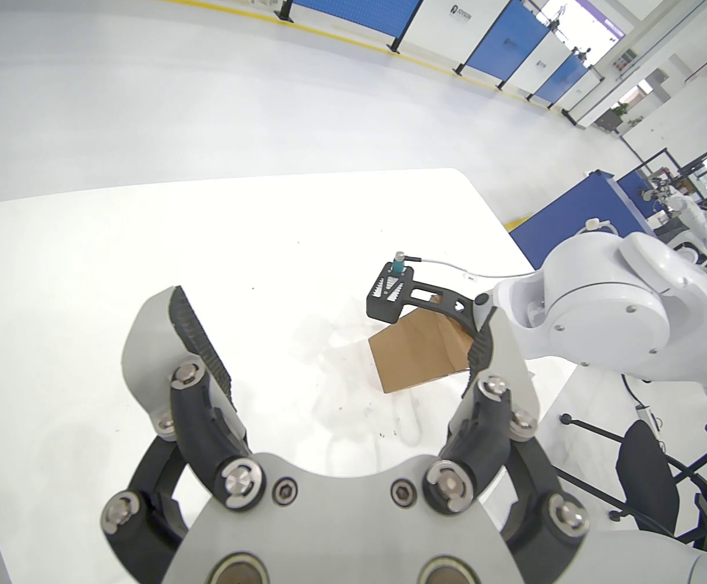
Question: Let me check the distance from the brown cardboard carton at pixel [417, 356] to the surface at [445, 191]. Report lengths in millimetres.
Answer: About 535 mm

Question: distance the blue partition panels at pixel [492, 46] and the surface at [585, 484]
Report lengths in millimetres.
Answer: About 5104 mm

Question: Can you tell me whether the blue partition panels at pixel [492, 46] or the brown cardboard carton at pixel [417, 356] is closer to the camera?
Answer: The brown cardboard carton

